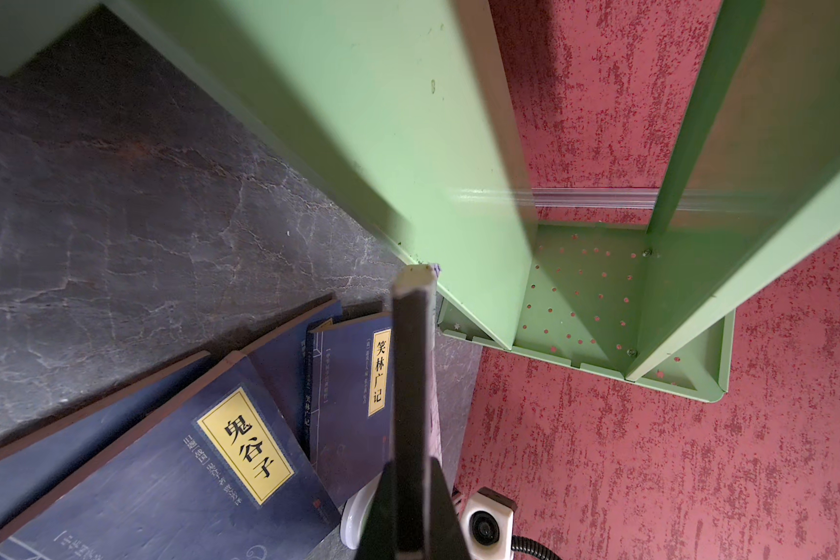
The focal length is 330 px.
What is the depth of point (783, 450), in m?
0.57
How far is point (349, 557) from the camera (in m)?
0.42
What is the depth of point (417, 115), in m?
0.18
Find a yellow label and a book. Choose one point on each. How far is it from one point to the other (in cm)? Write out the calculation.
Yellow label: pixel (233, 427), depth ≈ 22.2 cm
Book: pixel (350, 411), depth ≈ 34.2 cm
Difference in the image plane ≈ 6.5 cm
Depth difference = 34.2 − 22.2 = 12.0 cm
Total distance = √(difference in the image plane² + depth difference²) = √(6.5² + 12.0²) = 13.6 cm
